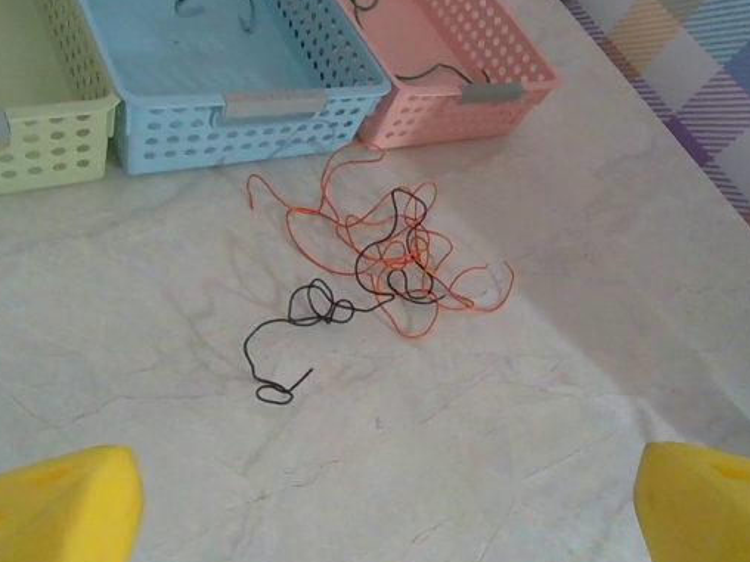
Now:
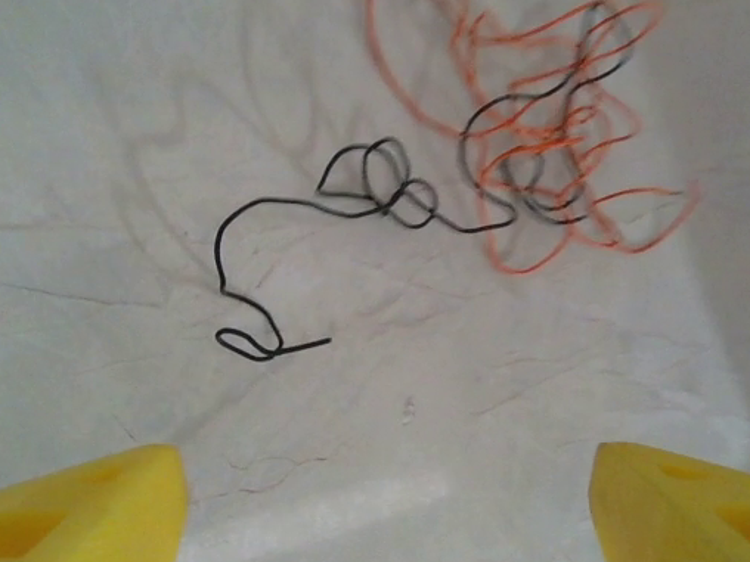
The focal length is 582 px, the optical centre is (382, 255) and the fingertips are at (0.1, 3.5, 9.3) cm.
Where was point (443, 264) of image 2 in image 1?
[372, 342]
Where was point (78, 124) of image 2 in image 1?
[164, 317]
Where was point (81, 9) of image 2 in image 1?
[154, 267]
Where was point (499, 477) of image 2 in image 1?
[453, 457]
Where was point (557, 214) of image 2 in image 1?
[426, 299]
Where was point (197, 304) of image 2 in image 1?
[242, 389]
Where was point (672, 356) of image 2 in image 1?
[546, 365]
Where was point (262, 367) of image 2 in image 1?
[286, 415]
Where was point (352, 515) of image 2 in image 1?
[365, 492]
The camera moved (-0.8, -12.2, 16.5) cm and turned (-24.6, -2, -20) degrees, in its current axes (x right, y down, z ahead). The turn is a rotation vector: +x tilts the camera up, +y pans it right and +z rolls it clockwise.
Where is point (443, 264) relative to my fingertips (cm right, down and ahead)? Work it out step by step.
In image 1: (372, 342)
Lens distortion: small
With the camera's turn undone = (372, 342) rotated by (24.6, 2, 20) degrees = (407, 87)
Parallax in y = 87 − 264 = -177 px
Pixels from centre = 87 − 255 = -168 px
Depth = (focal length × move down − pixels from centre × move ahead) / parallax = (582 × (-12.2) − (-168) × 16.5) / (-177) = (-7100.4 − (-2772)) / (-177) = -4328.4 / (-177) = 24.5 cm
Right of the camera = (x − centre x) × depth / focal length = (443 − 382) × 24.5 / 582 = 2.6 cm
Down from the camera = (y − centre y) × depth / focal length = (264 − 255) × 24.5 / 582 = 0.4 cm
Offset = (right, down, depth) − fingertips = (2.6, 0.4, 24.5) − (0.1, 3.5, 9.3) = (2.5, -3.1, 15.2) cm
Between the fingers? no
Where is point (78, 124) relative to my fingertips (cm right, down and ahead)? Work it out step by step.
In image 1: (164, 317)
Lens distortion: small
With the camera's turn undone = (164, 317) rotated by (24.6, 2, 20) degrees = (208, -17)
Parallax in y = -17 − 124 = -141 px
Pixels from centre = -17 − 255 = -272 px
Depth = (focal length × move down − pixels from centre × move ahead) / parallax = (582 × (-12.2) − (-272) × 16.5) / (-141) = (-7100.4 − (-4488)) / (-141) = -2612.4 / (-141) = 18.5 cm
Right of the camera = (x − centre x) × depth / focal length = (78 − 382) × 18.5 / 582 = -9.7 cm
Down from the camera = (y − centre y) × depth / focal length = (124 − 255) × 18.5 / 582 = -4.2 cm
Offset = (right, down, depth) − fingertips = (-9.7, -4.2, 18.5) − (0.1, 3.5, 9.3) = (-9.8, -7.7, 9.2) cm
Between the fingers? no
